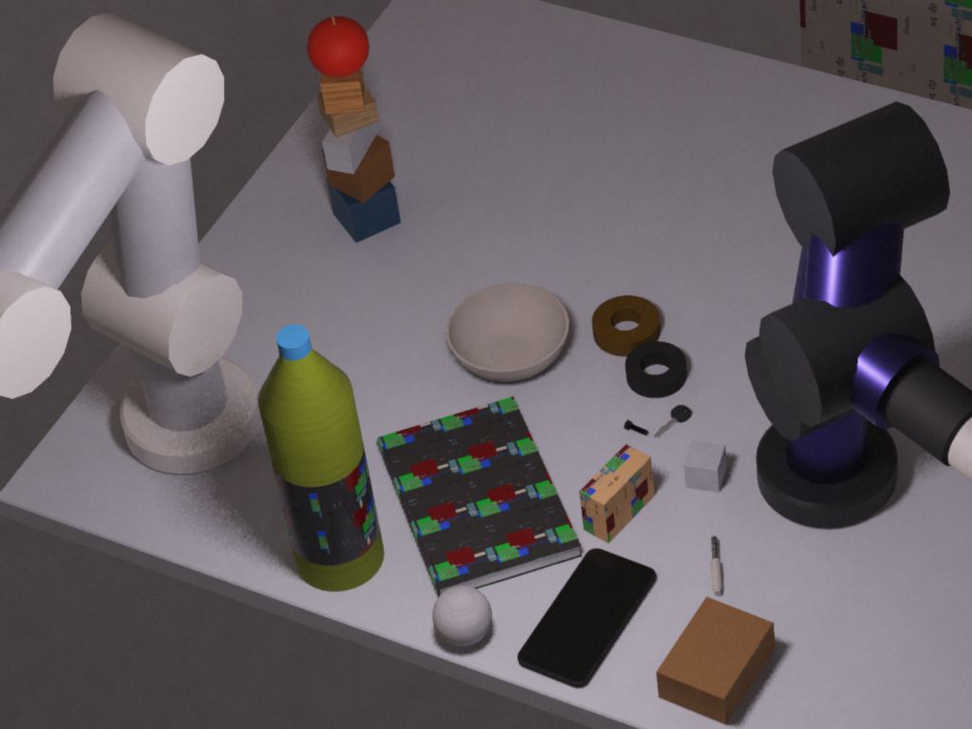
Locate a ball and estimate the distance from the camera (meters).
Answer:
(461, 615), 2.685 meters

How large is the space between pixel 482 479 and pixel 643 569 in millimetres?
195

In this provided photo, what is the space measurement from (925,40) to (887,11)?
7.0 cm

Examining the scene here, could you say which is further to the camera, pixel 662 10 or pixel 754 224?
pixel 662 10

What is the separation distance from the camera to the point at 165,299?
108.91 inches

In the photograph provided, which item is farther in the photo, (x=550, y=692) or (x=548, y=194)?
(x=548, y=194)

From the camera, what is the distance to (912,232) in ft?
9.99

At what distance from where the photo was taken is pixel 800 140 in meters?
3.16

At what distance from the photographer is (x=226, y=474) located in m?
2.91

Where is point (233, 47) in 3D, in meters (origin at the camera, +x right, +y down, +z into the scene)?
(-0.422, -0.528, 4.796)

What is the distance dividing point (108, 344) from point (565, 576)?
1716 mm

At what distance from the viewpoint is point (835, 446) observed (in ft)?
8.97

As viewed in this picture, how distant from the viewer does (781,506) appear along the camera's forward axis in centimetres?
277.9

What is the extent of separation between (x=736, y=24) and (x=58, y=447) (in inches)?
80.67

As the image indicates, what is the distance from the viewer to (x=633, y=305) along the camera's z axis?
2.99 metres

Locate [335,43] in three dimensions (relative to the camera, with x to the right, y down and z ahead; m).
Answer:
(-0.154, -0.328, 2.940)

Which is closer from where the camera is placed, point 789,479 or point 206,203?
point 789,479

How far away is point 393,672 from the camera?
3857 mm
